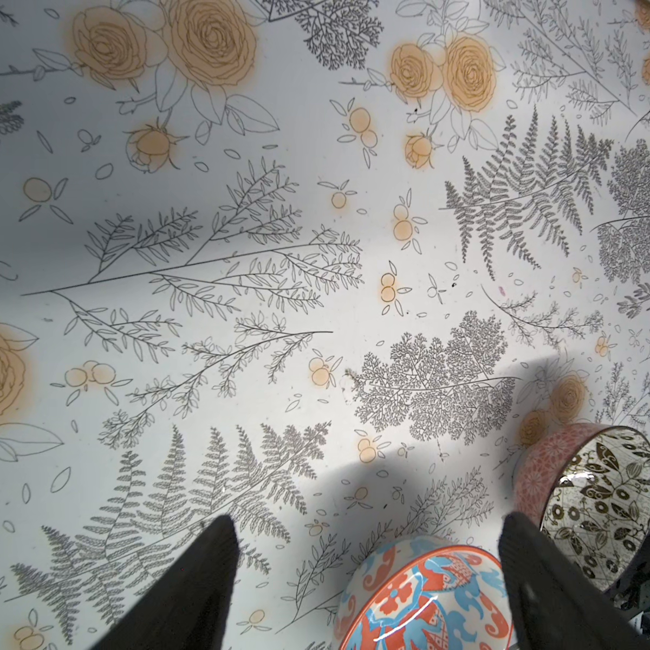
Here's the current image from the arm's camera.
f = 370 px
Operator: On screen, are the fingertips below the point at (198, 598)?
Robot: no
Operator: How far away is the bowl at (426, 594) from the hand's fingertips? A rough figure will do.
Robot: 21 cm
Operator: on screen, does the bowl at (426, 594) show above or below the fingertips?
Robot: below
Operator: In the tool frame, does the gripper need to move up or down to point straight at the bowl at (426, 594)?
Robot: down
